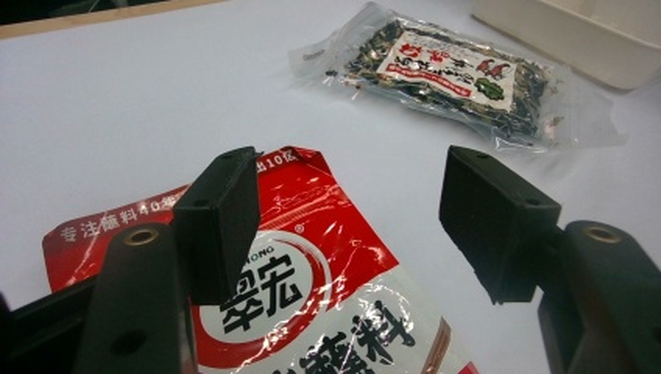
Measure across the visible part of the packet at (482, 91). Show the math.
Physical size ≈ 26.9 cm
Endpoints: (326, 40), (616, 136)
Size in pixels = √((616 − 326)² + (136 − 40)²) = 305 px
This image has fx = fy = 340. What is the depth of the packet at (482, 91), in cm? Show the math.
Depth = focal length × physical size ÷ size in pixels = 340 × 26.9 ÷ 305 = 30.0 cm
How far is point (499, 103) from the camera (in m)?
0.286
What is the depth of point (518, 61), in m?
0.350
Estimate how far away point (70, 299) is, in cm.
6.4
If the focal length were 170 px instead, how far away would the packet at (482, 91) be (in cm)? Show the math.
Depth = focal length × physical size ÷ size in pixels = 170 × 26.9 ÷ 305 = 15.0 cm
